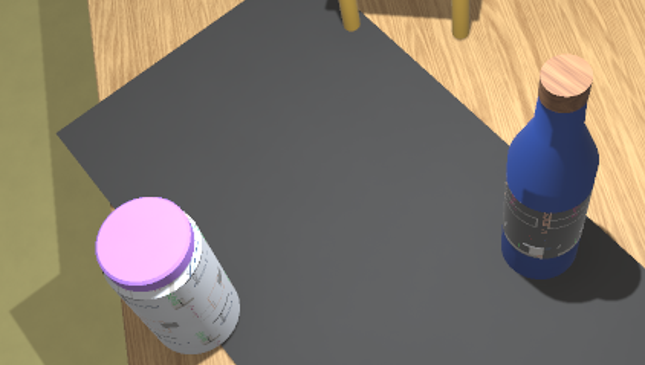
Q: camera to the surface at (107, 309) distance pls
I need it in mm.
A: 1557
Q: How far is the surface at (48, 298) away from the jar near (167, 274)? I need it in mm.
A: 1060
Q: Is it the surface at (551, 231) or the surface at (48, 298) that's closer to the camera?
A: surface at (551, 231)
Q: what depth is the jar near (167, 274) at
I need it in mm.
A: 606
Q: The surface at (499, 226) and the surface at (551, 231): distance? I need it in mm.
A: 104
